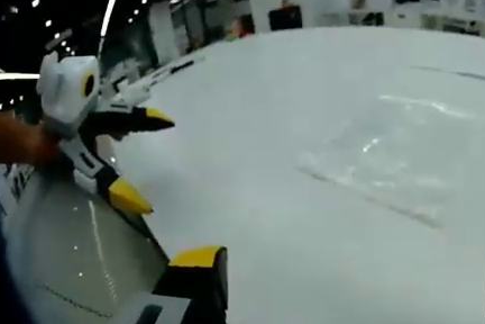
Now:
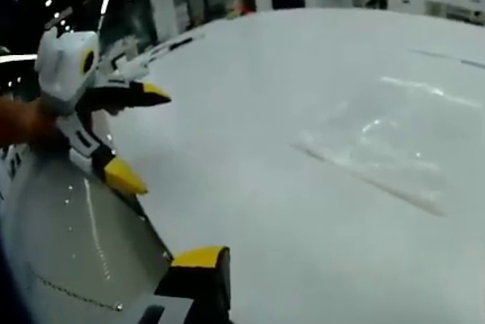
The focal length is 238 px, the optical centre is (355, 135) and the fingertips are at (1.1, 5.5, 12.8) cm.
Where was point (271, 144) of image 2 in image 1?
[273, 166]
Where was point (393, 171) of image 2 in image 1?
[394, 187]
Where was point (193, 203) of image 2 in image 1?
[198, 222]
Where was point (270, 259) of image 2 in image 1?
[271, 273]
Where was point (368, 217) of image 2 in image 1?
[370, 233]
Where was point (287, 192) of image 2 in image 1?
[290, 212]
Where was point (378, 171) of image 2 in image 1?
[380, 188]
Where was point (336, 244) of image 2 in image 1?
[338, 260]
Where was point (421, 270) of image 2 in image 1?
[421, 282]
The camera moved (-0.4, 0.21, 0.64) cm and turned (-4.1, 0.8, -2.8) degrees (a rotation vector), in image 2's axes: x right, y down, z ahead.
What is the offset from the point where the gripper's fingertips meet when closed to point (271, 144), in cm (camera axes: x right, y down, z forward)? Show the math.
In image 1: (273, 166)
Lens distortion: small
Corrected for the turn = (273, 166) rotated by (4.1, -0.8, 2.8) degrees = (269, 145)
Parallax in x = 269 - 271 = -2 px, too small to triangulate
Estimated depth ≈ 26.8 cm
Right of the camera ≈ -9.9 cm
Down from the camera ≈ 1.1 cm
Offset = (right, down, depth) - fingertips = (-9.9, 1.1, 26.8) - (1.1, 5.5, 12.8) = (-11.0, -4.4, 14.0) cm
Between the fingers? no
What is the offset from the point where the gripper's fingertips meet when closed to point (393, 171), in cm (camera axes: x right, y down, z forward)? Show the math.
In image 1: (394, 187)
Lens distortion: small
Corrected for the turn = (394, 187) rotated by (4.1, -0.8, 2.8) degrees = (388, 171)
Parallax in x = 388 - 393 = -5 px, too small to triangulate
Estimated depth ≈ 23.4 cm
Right of the camera = (x - centre x) · depth / focal length = (393 - 355) · 23.4 / 238 = 3.7 cm
Down from the camera = (y - centre y) · depth / focal length = (171 - 135) · 23.4 / 238 = 3.5 cm
Offset = (right, down, depth) - fingertips = (3.7, 3.5, 23.4) - (1.1, 5.5, 12.8) = (2.6, -2.0, 10.6) cm
Between the fingers? no
